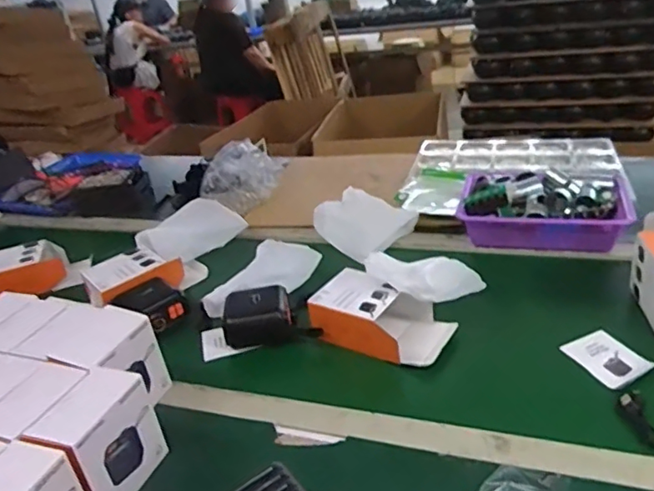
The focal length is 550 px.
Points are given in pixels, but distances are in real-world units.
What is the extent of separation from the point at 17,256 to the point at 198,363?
0.483 meters

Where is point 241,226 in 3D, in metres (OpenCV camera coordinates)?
(-0.167, -0.038, 1.085)

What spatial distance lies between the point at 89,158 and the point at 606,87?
210.5 cm

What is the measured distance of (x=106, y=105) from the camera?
2186 mm

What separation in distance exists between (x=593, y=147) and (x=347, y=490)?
41.31 inches

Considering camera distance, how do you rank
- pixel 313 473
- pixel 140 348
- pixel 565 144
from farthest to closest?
pixel 565 144
pixel 140 348
pixel 313 473

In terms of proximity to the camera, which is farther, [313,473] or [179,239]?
[179,239]

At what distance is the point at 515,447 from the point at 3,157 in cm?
134.3

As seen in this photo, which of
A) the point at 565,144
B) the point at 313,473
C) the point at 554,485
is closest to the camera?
the point at 554,485

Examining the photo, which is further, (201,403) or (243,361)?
(243,361)

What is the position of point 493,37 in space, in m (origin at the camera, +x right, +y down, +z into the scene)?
(0.772, -0.967, 2.475)

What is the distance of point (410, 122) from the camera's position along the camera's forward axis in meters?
2.133

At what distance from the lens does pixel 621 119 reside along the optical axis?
7.934 feet

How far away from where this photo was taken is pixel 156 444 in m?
0.617

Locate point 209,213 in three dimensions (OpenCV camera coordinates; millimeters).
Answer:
(-228, -63, 1087)

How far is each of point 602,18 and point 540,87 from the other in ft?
1.214

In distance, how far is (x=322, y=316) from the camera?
0.772 meters

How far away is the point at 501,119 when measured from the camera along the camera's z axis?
255.4 centimetres

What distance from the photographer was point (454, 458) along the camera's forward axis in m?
0.568

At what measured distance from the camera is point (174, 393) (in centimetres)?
72.7

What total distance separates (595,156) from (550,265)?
461mm

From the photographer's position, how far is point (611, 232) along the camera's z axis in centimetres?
84.1
